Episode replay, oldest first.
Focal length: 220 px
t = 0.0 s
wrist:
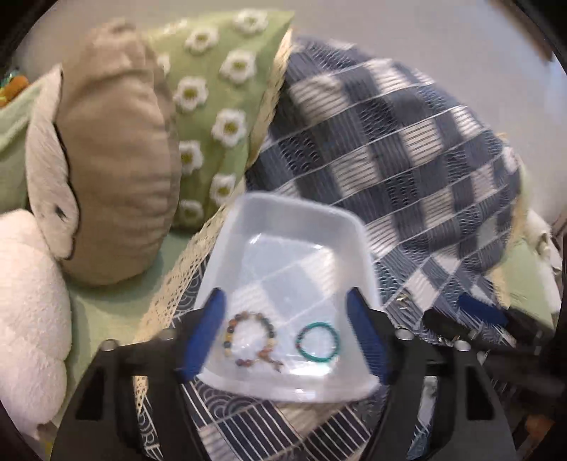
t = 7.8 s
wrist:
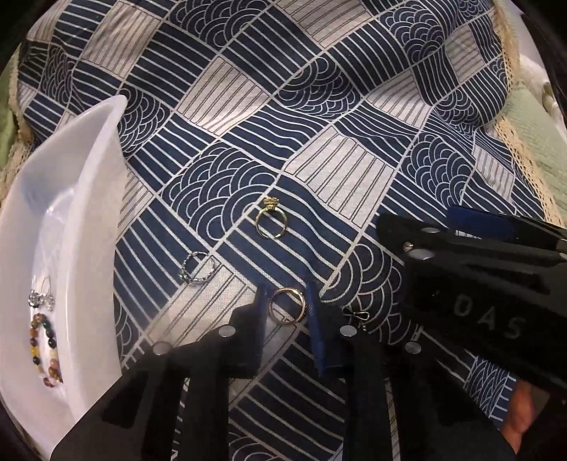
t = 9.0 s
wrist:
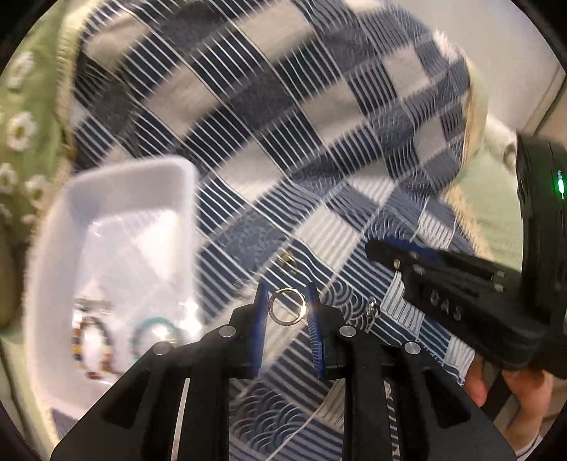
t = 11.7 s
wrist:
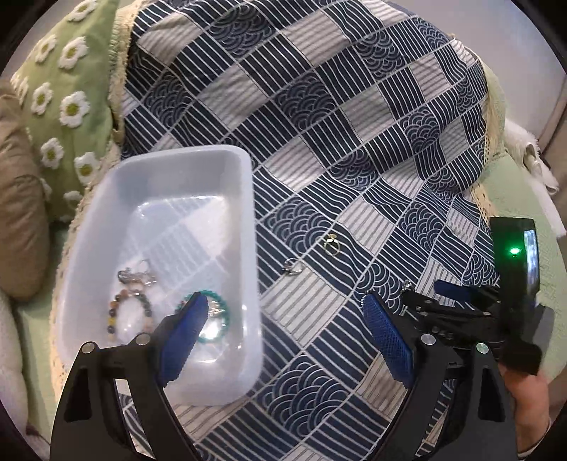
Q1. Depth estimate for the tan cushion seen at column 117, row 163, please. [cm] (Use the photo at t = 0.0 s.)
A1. About 13.6 centimetres

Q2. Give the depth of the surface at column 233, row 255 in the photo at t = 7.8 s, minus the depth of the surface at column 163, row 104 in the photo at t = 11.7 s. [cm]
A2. -10.9 centimetres

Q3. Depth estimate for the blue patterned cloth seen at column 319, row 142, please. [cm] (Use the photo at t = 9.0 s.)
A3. About 29.4 centimetres

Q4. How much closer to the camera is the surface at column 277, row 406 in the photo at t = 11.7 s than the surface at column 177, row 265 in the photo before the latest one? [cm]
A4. 6.8 centimetres

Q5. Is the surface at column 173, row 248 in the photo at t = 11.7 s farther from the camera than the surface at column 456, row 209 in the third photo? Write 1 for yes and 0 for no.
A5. 0

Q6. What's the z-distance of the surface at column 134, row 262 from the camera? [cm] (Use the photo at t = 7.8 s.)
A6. About 13.2 centimetres

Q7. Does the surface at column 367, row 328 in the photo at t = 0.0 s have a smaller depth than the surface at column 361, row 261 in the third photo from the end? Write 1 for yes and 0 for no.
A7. 1

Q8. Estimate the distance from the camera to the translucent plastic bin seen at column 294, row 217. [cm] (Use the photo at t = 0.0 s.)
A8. About 36.3 centimetres

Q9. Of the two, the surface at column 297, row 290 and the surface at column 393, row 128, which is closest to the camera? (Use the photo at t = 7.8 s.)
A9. The surface at column 297, row 290

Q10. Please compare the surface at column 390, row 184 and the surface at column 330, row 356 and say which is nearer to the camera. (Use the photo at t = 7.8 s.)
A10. The surface at column 330, row 356

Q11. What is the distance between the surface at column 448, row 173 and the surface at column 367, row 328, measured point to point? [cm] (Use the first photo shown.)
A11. About 41.9 centimetres

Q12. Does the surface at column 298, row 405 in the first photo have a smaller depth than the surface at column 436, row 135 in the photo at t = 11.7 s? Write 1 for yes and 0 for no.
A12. 1

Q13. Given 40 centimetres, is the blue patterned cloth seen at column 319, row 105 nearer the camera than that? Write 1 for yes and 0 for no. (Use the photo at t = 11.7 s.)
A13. 1

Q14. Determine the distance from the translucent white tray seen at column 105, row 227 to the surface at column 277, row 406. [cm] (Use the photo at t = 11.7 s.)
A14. About 28.8 centimetres

